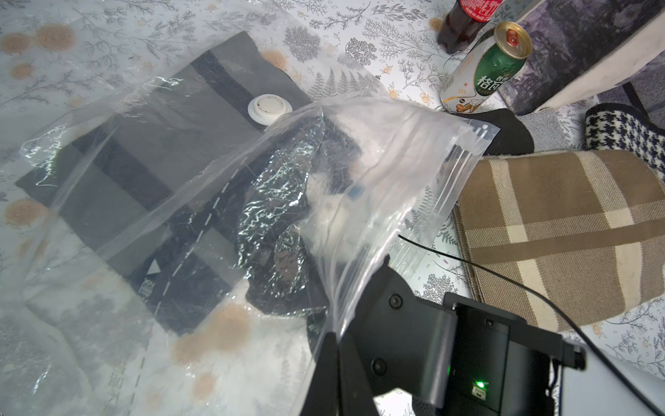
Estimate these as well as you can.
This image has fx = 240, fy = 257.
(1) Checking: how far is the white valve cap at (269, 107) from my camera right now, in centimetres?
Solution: Approximately 32.2 cm
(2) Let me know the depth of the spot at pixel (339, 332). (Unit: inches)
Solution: Approximately 3.6 in
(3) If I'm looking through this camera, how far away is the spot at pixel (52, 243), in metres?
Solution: Approximately 0.254 m
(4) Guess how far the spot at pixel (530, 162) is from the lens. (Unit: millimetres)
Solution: Approximately 354 mm
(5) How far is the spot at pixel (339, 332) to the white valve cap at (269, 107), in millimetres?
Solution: Approximately 300 mm
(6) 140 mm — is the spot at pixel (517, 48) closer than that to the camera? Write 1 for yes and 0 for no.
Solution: 0
